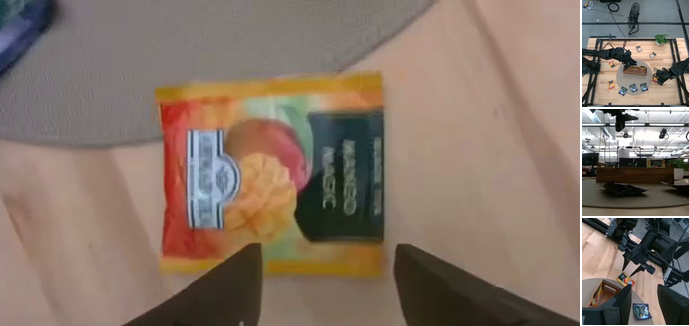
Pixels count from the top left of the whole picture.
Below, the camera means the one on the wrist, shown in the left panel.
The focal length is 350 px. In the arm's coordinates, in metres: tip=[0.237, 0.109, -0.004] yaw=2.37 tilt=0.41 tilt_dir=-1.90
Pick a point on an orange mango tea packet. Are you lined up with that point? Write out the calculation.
Orange mango tea packet: pixel (271, 172)
Going straight down, the gripper lands at: (335, 256)
Error right in the image: about -0.020 m
Error up in the image: about 0.026 m
Image right, in the arm's axes = (cos(yaw), sin(yaw)) = (cos(2.37), sin(2.37)) = (-0.717, 0.697)
Image up, in the arm's axes = (-sin(yaw), cos(yaw)) = (-0.697, -0.717)
Move = error right * image right + error up * image up = -0.020 * (-0.717, 0.697) + 0.026 * (-0.697, -0.717) = (-0.004, -0.033) m
New position = tip + move = (0.237, 0.109) + (-0.004, -0.033) = (0.233, 0.076) m
Length of the move = sqrt((-0.004)^2 + (-0.033)^2) = 0.033 m
Lined up (within 0.02 m)? 0.033 >= 0.02, so no
